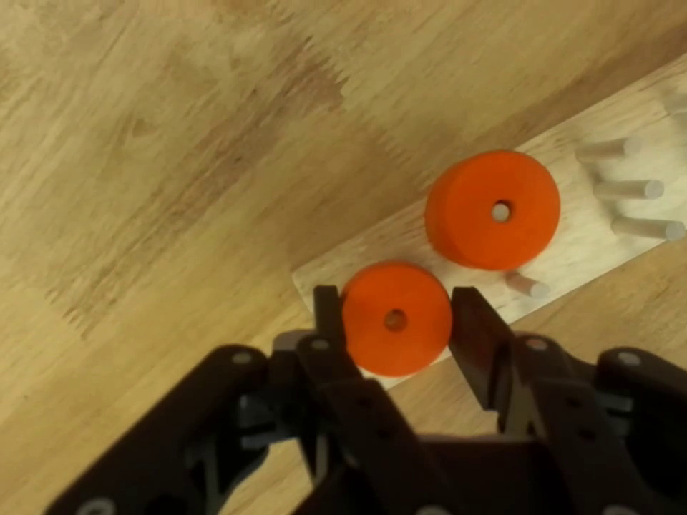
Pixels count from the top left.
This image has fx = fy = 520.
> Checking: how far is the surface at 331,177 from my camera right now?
The range from the camera to the surface at 331,177 is 0.190 m.
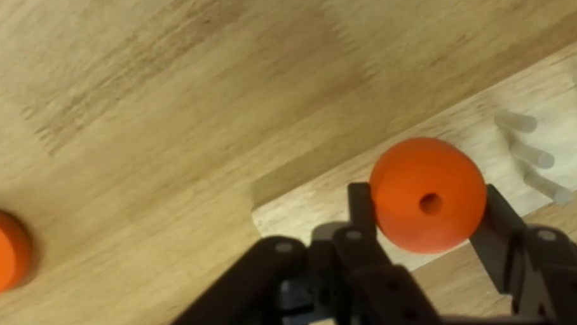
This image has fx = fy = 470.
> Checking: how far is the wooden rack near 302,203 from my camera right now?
The range from the camera to the wooden rack near 302,203 is 0.189 m.
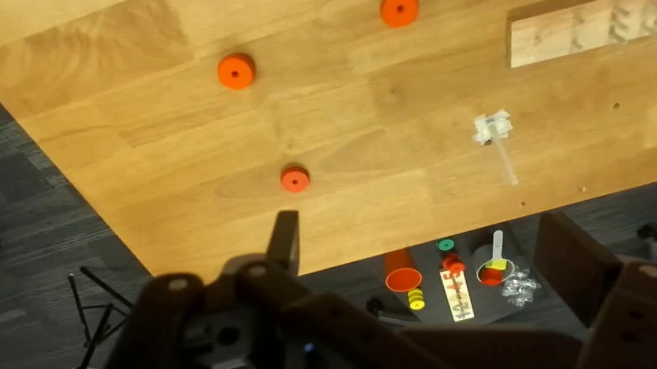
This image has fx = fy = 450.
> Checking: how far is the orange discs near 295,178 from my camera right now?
The range from the camera to the orange discs near 295,178 is 0.574 m.
